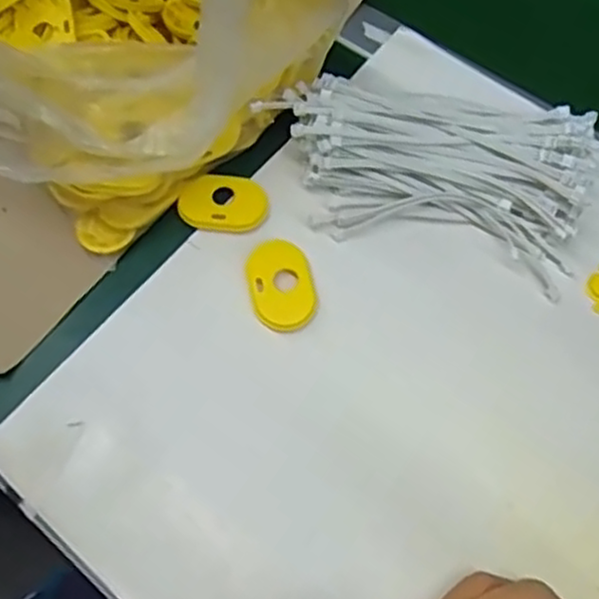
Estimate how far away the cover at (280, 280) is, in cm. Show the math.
Endpoints: (280, 239), (280, 332)
Actual size ≈ 5.4 cm
Apparent size = 332 − 239 = 93 px
Focal length ≈ 720 px
Distance = focal length × actual size / apparent size = 720 × 5.4 / 93 = 41.8 cm
